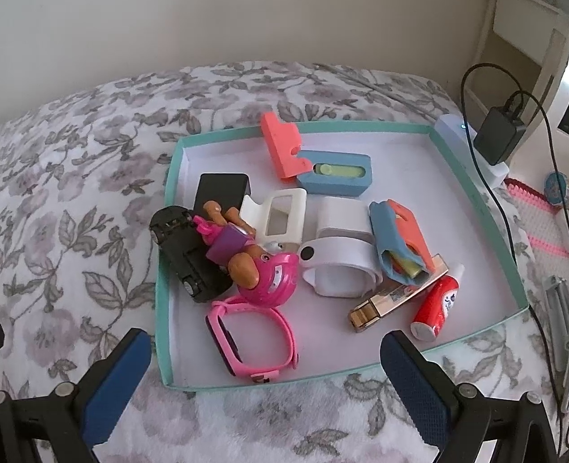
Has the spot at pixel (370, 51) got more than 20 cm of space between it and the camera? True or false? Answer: true
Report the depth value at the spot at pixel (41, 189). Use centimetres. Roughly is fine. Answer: about 27 cm
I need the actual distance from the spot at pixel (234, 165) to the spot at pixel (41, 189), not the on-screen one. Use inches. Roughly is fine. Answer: about 11 in
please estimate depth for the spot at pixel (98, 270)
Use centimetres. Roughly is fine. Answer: about 21 cm
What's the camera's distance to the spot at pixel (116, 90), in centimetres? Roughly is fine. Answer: about 41 cm
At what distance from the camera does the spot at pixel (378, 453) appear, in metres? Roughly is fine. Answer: about 0.14 m
